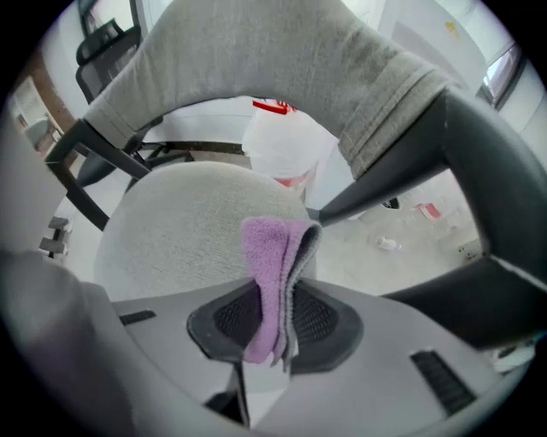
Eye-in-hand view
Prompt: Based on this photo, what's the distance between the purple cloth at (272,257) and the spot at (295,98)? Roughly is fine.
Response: Roughly 21 centimetres

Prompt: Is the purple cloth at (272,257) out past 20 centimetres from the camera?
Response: No

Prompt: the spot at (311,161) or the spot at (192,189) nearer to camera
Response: The spot at (192,189)

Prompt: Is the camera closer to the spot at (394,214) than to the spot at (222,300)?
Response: No

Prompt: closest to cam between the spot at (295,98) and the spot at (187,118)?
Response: The spot at (295,98)

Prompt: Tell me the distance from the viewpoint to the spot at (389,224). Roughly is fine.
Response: Roughly 68 centimetres

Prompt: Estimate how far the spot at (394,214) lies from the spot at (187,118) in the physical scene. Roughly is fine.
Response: Roughly 141 centimetres

